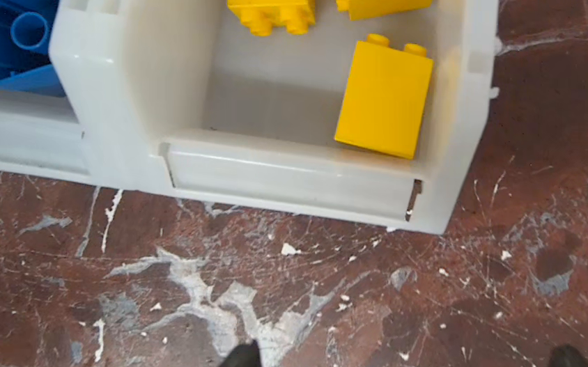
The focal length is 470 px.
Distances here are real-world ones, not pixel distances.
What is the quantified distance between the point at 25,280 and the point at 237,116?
11.2 cm

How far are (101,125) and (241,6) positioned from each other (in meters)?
0.064

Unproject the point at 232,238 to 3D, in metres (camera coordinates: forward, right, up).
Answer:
(0.230, -0.025, -0.021)

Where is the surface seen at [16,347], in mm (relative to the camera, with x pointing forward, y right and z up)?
(248, -113, -62)

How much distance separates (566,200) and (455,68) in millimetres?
106

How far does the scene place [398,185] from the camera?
0.571 feet

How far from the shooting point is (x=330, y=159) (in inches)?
7.07

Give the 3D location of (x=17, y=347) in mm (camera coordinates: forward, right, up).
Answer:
(248, -113, -62)

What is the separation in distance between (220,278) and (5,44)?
0.396 feet

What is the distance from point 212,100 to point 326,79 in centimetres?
5.2

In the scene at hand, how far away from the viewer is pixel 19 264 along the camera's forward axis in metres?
0.246

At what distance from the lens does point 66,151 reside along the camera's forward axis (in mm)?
197

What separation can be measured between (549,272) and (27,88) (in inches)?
8.97

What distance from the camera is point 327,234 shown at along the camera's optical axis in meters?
0.223

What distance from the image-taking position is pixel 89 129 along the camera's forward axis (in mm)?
177

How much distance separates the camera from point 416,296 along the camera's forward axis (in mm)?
217

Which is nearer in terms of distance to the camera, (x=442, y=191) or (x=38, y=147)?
(x=442, y=191)

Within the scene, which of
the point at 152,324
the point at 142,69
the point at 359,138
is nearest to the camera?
the point at 142,69

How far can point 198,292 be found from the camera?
23.4 centimetres

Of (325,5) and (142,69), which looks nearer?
(142,69)

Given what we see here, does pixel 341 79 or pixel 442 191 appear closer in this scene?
pixel 442 191

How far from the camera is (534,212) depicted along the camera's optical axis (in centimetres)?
20.6

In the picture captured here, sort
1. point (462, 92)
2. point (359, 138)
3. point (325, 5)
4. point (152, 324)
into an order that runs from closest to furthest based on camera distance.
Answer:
point (462, 92), point (359, 138), point (325, 5), point (152, 324)
